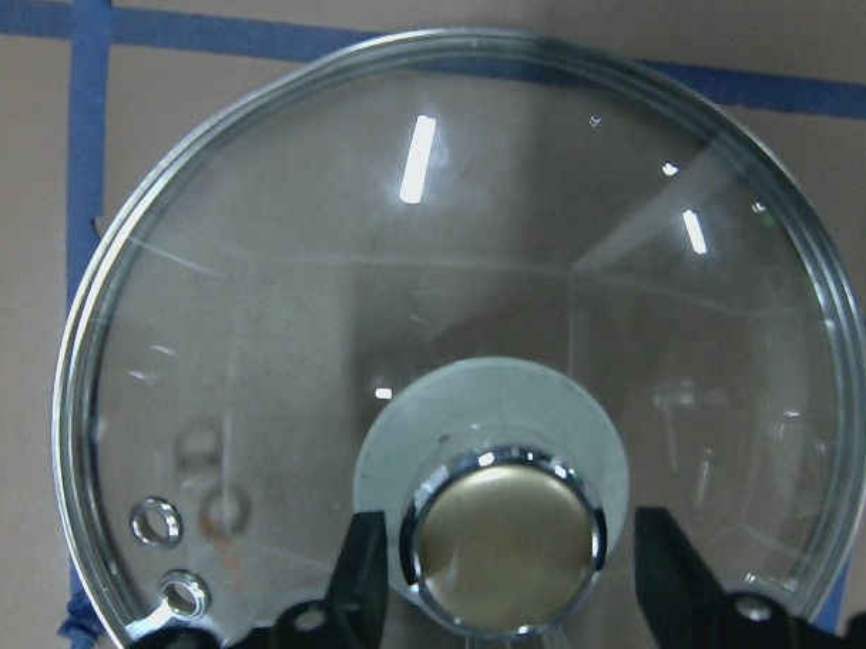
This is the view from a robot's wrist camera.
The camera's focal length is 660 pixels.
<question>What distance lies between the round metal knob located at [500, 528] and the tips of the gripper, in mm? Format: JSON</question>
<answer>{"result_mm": 21}</answer>
